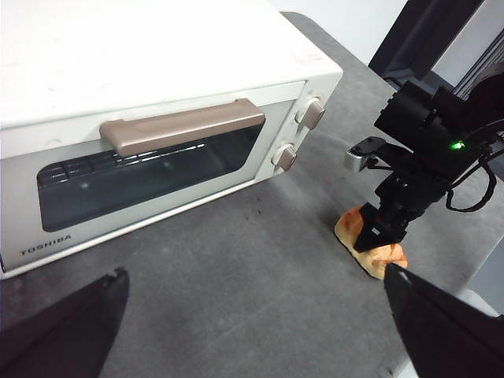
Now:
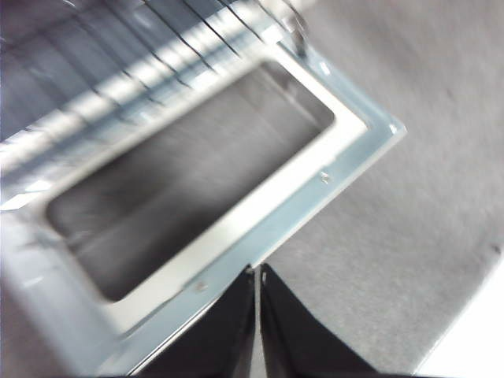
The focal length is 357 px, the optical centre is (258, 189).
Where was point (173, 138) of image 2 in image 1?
[167, 248]
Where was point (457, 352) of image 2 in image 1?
out of view
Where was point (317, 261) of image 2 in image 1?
[263, 364]
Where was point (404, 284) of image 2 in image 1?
out of view
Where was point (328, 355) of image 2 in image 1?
on the gripper
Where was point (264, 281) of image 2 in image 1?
on the gripper
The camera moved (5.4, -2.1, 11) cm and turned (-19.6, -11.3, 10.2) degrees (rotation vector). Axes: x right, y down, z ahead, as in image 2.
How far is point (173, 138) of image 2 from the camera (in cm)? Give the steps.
Same point in image 1: (167, 248)
Lens distortion: small
Corrected for the turn = (167, 248) rotated by (19.6, 11.3, -10.2) degrees = (240, 134)
Shift in x = 240 - 173 = 67 px
Pixels from centre = 240 - 258 = -18 px
Depth = (focal length * move right - pixels from centre * move ahead) / shift = (357 * 5.4 - (-18) * 11) / 67 = (1927.8 - (-198)) / 67 = 2125.8 / 67 = 31.7 cm
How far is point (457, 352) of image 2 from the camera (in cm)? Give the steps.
Same point in image 1: out of view, so can't triangulate
Depth by eye ~ 27.2 cm
